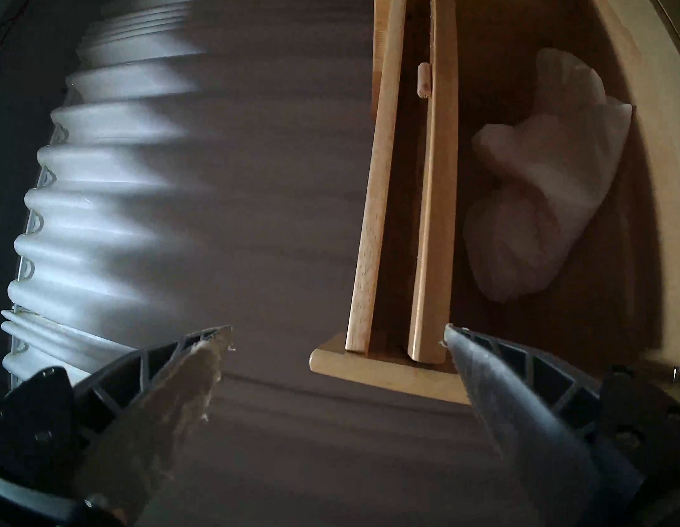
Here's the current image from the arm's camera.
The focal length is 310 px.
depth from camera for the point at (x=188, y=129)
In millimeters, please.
That's 1220 mm.
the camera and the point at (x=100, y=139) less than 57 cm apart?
No
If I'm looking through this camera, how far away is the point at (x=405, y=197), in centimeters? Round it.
Somewhere near 21 cm.
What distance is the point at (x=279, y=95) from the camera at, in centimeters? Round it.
Roughly 113 cm from the viewpoint.
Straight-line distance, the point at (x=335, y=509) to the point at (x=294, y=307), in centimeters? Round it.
The distance is about 67 cm.
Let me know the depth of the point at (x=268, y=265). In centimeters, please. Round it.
That's 110 cm.
